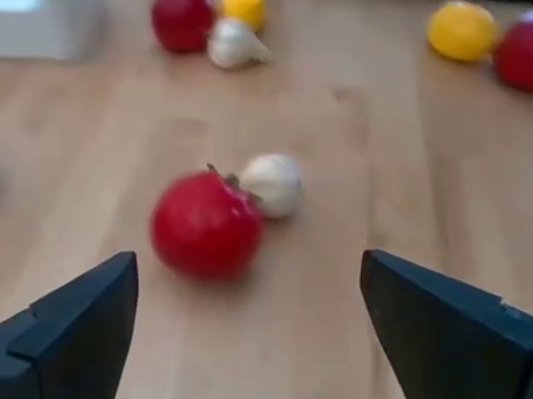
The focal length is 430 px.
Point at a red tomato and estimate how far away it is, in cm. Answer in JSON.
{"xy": [206, 218], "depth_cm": 24.8}
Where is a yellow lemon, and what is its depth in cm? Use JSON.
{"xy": [461, 30], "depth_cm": 42.0}
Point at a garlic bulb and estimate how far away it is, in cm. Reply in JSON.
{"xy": [271, 182], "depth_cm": 29.2}
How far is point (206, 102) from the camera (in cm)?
40.5
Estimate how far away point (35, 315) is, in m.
0.07
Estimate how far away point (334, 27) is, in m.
0.48
